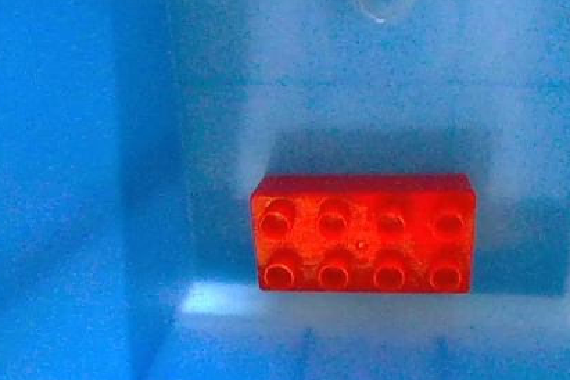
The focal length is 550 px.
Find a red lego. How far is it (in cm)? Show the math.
Position in the image: (362, 233)
Edge pixels: (253, 233), (473, 233)
Span in the image = 473 - 253 = 220 px
Physical span: about 6.3 cm
Depth = focal length * physical span / span in the image = 550 * 6.3 / 220 = 15.8 cm
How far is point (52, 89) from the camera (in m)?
0.11
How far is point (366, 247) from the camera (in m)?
0.16
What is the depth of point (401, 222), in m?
0.15
